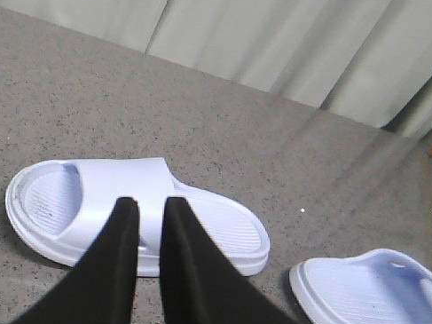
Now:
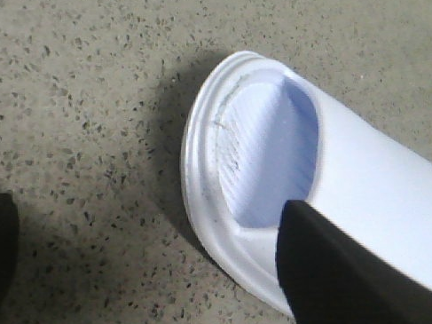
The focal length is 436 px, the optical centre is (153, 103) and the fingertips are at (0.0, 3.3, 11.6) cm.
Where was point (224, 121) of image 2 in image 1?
[27, 197]
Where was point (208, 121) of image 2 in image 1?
[12, 199]
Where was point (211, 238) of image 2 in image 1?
[44, 248]
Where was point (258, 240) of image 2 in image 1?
[66, 234]
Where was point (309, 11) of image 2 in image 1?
[81, 130]
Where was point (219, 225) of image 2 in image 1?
[45, 240]
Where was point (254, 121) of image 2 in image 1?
[54, 192]
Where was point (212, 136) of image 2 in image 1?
[17, 203]
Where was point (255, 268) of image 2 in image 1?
[73, 249]
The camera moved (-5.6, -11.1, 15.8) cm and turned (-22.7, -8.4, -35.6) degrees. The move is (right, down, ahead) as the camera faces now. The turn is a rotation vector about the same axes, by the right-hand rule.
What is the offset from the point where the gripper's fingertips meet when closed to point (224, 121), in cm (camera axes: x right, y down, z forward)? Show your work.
Match in image 1: (27, 197)
Lens distortion: small
Corrected for the turn = (27, 197) rotated by (22.7, 8.4, 35.6) degrees = (111, -39)
Parallax in y = -39 - 121 = -160 px
Pixels from centre = -39 - 103 = -142 px
Depth = (focal length * move down - pixels from centre * move ahead) / parallax = (436 * (-11.1) - (-142) * 15.8) / (-160) = (-4839.6 - (-2243.6)) / (-160) = -2596 / (-160) = 16.2 cm
Right of the camera = (x - centre x) * depth / focal length = (224 - 153) * 16.2 / 436 = 2.6 cm
Down from the camera = (y - centre y) * depth / focal length = (121 - 103) * 16.2 / 436 = 0.7 cm
Offset = (right, down, depth) - fingertips = (2.6, 0.7, 16.2) - (0.0, 3.3, 11.6) = (2.6, -2.6, 4.6) cm
Would closing now pinch that exact spot? no
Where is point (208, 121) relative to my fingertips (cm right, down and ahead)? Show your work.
Match in image 1: (12, 199)
Lens distortion: small
Corrected for the turn = (12, 199) rotated by (22.7, 8.4, 35.6) degrees = (98, -46)
Parallax in y = -46 - 121 = -167 px
Pixels from centre = -46 - 103 = -149 px
Depth = (focal length * move down - pixels from centre * move ahead) / parallax = (436 * (-11.1) - (-149) * 15.8) / (-167) = (-4839.6 - (-2354.2)) / (-167) = -2485.4 / (-167) = 14.9 cm
Right of the camera = (x - centre x) * depth / focal length = (208 - 153) * 14.9 / 436 = 1.9 cm
Down from the camera = (y - centre y) * depth / focal length = (121 - 103) * 14.9 / 436 = 0.6 cm
Offset = (right, down, depth) - fingertips = (1.9, 0.6, 14.9) - (0.0, 3.3, 11.6) = (1.9, -2.7, 3.3) cm
Would closing now pinch that exact spot? no
